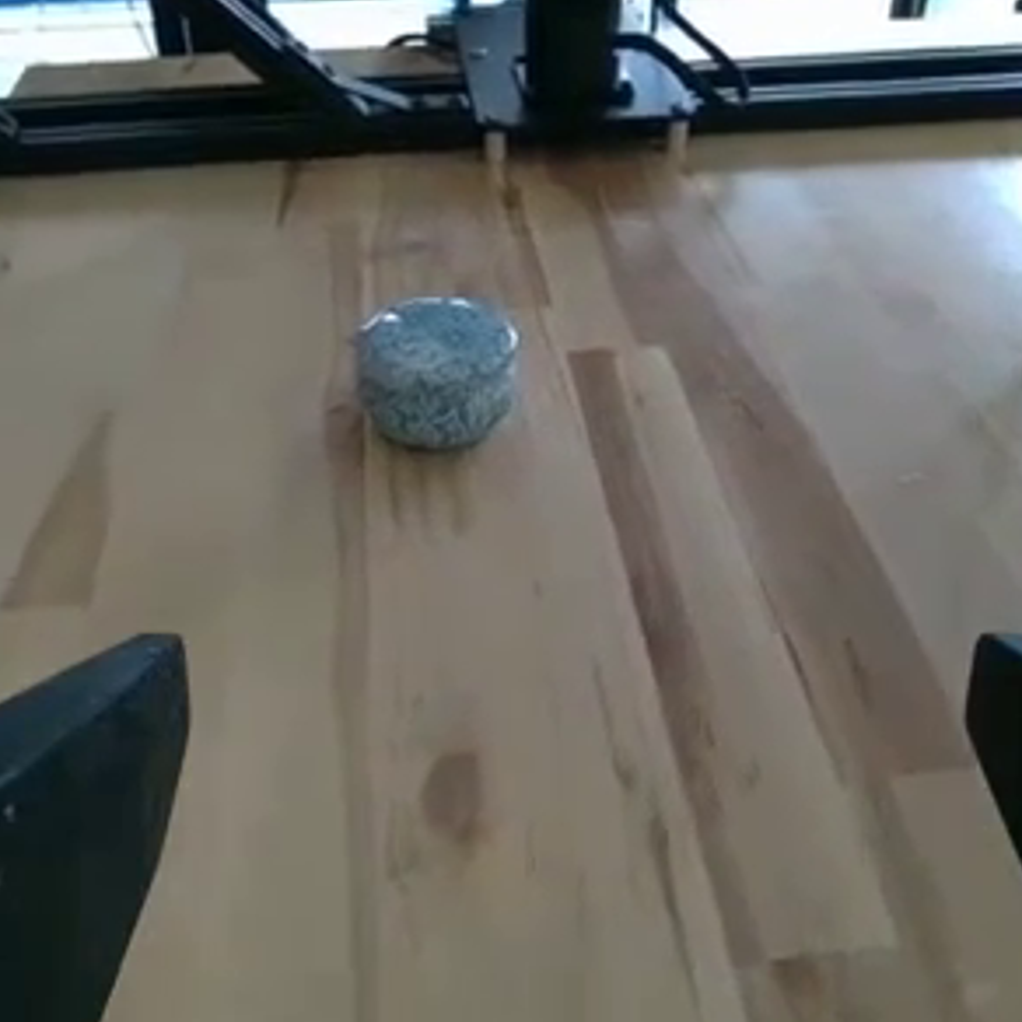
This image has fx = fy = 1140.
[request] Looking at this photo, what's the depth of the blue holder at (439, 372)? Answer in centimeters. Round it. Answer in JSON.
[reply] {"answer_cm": 42}
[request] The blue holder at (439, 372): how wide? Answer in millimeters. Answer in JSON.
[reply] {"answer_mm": 63}
